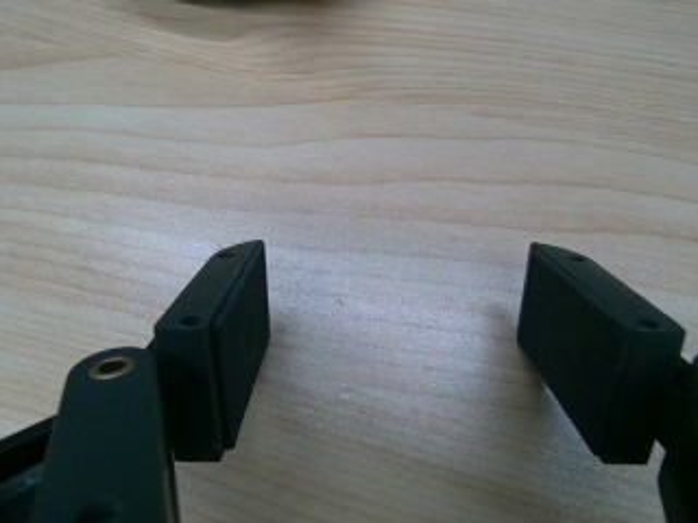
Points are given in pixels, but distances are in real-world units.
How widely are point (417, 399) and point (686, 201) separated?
0.094 meters

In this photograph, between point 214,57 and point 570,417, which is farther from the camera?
point 214,57

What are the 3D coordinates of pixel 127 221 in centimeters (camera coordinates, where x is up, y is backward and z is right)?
(1.1, -12.7, -5.9)

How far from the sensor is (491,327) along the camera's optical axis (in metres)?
0.112

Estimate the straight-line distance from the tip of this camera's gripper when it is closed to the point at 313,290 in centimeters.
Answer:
2.0

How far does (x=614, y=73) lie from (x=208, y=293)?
0.149m

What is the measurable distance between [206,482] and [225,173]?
3.12 inches

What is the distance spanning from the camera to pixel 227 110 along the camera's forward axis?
14.5 centimetres

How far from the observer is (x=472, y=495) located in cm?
9.6

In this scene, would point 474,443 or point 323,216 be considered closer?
point 474,443

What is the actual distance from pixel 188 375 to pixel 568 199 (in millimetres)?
109

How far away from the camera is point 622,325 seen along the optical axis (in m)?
0.067

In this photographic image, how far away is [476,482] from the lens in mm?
97

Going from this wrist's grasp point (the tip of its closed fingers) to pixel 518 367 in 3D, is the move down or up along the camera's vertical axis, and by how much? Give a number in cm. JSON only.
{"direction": "down", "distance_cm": 1.8}

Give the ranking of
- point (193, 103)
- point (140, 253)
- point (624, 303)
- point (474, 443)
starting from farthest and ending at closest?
point (193, 103), point (140, 253), point (474, 443), point (624, 303)

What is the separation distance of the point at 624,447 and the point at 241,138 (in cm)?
12.0

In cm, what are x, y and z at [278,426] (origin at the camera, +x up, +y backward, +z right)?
(-3.6, -10.2, -1.5)

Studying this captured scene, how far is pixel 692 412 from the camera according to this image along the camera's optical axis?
0.061 m

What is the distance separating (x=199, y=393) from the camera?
0.223 ft

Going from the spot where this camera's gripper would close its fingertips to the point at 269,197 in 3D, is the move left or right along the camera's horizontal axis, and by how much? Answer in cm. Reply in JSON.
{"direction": "left", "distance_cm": 3.2}

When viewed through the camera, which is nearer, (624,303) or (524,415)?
(624,303)

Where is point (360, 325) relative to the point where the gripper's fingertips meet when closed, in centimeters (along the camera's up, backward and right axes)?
(-0.9, -0.1, -0.8)

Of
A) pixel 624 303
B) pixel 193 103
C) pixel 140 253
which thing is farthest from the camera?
pixel 193 103

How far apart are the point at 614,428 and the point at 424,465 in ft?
0.134

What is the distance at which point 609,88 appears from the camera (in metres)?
0.149

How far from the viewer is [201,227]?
0.412 feet

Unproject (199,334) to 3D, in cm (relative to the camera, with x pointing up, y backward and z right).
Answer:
(-1.0, -6.6, -2.1)
